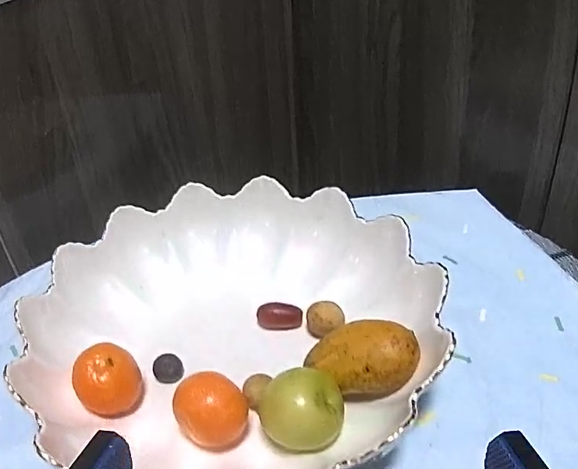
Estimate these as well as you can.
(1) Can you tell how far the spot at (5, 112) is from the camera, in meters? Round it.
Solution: Approximately 0.40 meters.
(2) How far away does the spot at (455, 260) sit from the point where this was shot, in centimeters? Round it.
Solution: Approximately 40 centimeters.
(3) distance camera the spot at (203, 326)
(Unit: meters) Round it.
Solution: Approximately 0.35 meters.
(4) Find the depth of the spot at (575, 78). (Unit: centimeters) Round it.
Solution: Approximately 38 centimeters.
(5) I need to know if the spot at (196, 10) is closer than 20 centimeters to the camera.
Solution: No.
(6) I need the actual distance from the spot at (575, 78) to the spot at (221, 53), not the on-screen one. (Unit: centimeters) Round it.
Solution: Approximately 40 centimeters.
